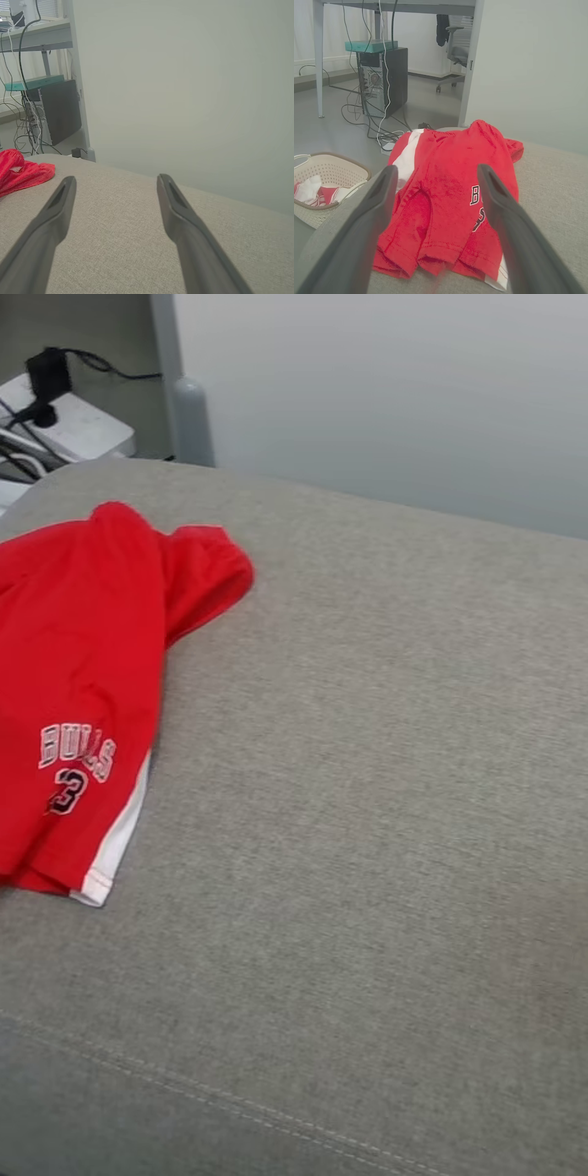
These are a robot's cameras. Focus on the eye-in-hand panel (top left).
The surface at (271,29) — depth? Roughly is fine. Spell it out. four hundred ninety-four millimetres
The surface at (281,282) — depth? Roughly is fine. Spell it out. two hundred fifty-five millimetres
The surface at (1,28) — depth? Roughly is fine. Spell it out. eight hundred thirty-one millimetres
